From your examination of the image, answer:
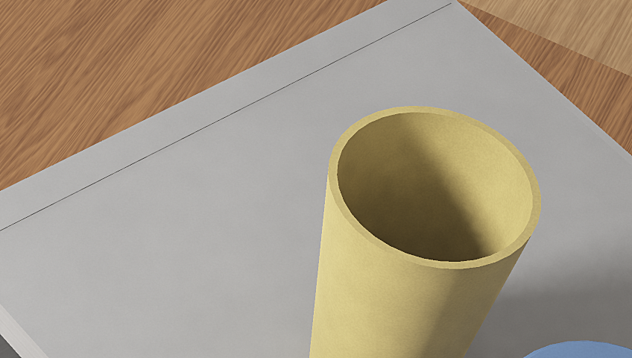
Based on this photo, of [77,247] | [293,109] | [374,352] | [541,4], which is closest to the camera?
[374,352]

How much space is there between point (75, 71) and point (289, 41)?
178 mm

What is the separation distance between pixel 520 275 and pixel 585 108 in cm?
95.9

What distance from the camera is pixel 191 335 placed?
32.66 inches

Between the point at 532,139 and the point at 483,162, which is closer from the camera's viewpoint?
the point at 483,162

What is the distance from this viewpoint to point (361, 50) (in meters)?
0.94

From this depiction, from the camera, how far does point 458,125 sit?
783 millimetres

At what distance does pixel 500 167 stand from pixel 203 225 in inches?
5.41

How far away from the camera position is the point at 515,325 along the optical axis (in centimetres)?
85.9

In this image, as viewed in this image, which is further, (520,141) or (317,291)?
(520,141)

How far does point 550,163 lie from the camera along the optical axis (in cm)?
92.0

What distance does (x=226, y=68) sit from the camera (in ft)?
5.84

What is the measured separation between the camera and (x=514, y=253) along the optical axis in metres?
0.75

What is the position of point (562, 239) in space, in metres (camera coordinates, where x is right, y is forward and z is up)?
(0.097, 0.893, -0.024)

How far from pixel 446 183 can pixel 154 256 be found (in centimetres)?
12.1

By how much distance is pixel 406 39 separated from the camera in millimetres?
954

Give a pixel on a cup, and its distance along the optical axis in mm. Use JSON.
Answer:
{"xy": [424, 212], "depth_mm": 810}

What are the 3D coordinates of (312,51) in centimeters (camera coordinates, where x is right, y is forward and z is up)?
(-0.1, 93.9, 5.2)
